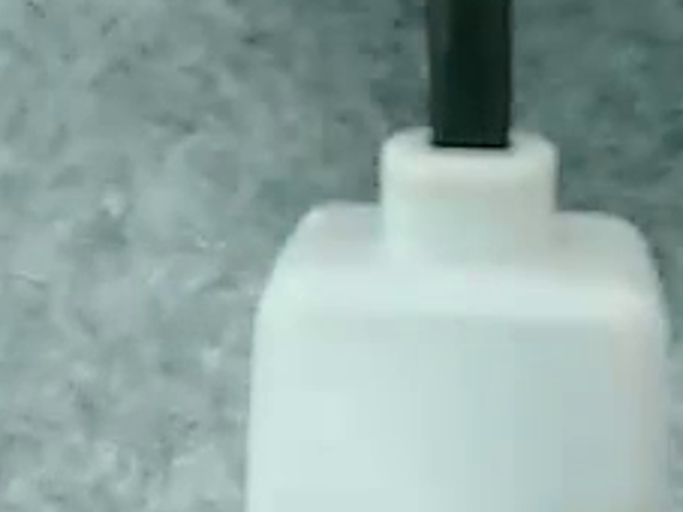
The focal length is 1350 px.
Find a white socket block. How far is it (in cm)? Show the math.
Location: (455, 459)
Opposite edges: (247, 485), (662, 499)
Size in pixels = √((662 - 247)² + (499 - 485)²) = 415 px
True size ≈ 3.2 cm
Distance = focal length × true size / size in pixels = 1350 × 3.2 / 415 = 10.4 cm
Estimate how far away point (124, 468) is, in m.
0.18
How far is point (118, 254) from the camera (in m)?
0.17
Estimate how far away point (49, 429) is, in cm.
17.6
